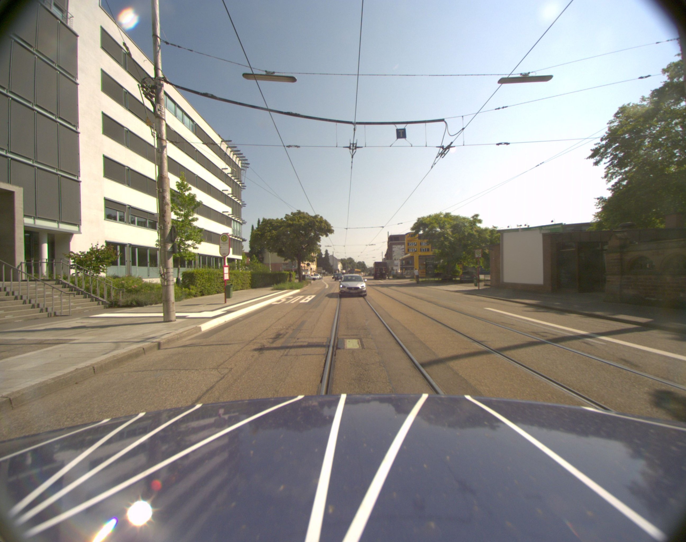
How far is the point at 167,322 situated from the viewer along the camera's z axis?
7.57 m

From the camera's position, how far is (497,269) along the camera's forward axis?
18.7 meters

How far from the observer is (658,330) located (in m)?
6.23

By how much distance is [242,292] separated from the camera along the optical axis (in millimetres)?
20164

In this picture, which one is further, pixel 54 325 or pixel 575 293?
pixel 575 293

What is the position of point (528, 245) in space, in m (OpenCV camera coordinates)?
(12.00, -1.80, 15.69)

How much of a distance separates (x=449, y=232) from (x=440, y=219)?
2.99 metres

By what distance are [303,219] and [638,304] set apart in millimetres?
26038

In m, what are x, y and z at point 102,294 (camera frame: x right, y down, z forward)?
(-11.41, 0.98, 11.34)

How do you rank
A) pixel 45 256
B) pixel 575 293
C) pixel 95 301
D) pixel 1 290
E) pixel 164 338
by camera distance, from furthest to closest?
pixel 45 256 > pixel 575 293 > pixel 95 301 > pixel 1 290 > pixel 164 338

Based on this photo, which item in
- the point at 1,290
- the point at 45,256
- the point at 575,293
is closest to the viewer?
the point at 1,290

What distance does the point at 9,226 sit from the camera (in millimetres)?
10690

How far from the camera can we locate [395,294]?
16986 mm

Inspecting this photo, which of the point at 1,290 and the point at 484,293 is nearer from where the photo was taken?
the point at 1,290

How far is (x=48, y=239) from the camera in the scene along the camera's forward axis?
14205 mm

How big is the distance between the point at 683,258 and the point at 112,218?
32064 mm

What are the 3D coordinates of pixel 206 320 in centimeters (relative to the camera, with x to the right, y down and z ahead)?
(-480, 165, 841)

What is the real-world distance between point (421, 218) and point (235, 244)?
28329mm

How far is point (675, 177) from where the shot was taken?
16.3 m

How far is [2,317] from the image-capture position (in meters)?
7.84

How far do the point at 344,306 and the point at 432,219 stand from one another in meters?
24.1

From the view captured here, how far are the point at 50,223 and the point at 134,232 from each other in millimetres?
6035

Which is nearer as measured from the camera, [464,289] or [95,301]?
[95,301]
